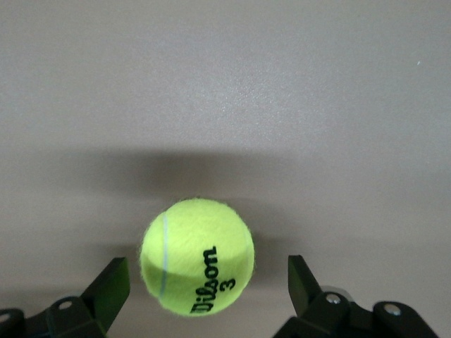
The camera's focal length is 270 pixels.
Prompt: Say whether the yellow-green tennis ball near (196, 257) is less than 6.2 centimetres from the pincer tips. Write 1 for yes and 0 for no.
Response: 1

